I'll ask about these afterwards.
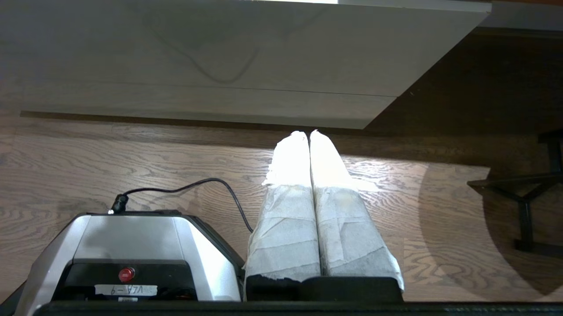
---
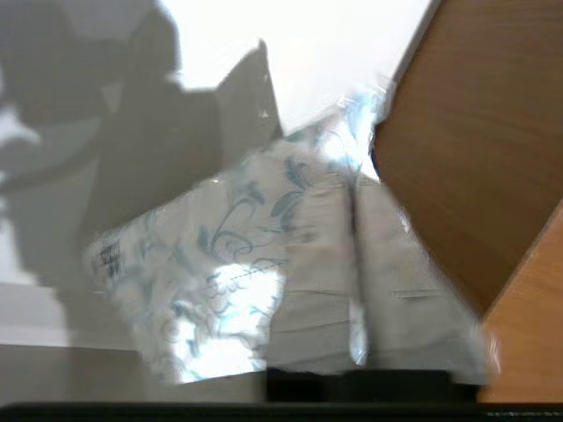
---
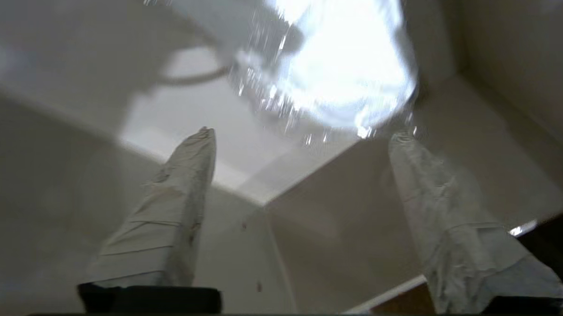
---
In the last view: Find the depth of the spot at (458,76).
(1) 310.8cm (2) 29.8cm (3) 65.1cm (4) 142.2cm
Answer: (2)
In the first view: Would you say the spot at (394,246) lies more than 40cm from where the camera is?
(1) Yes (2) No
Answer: (1)
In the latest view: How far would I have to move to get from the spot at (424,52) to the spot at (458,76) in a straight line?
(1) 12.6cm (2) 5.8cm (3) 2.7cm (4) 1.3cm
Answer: (2)
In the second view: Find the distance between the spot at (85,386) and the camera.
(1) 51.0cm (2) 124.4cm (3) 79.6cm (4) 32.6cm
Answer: (1)
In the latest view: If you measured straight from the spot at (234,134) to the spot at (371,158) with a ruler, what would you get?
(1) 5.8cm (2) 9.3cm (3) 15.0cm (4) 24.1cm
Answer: (3)
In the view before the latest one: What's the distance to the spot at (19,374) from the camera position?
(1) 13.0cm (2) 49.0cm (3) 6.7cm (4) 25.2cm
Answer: (2)
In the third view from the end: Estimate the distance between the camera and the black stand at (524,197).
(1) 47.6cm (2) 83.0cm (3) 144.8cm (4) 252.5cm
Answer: (2)
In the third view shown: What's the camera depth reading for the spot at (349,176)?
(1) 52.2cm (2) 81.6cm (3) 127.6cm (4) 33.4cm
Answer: (4)
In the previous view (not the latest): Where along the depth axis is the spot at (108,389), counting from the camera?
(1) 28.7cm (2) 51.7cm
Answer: (2)
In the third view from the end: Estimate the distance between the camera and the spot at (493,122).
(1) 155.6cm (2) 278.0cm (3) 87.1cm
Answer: (3)
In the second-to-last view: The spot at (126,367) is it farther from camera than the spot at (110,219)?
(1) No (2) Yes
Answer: (2)
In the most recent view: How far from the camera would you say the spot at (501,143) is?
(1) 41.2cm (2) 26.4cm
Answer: (2)
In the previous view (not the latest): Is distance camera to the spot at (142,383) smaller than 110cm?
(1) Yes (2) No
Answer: (1)
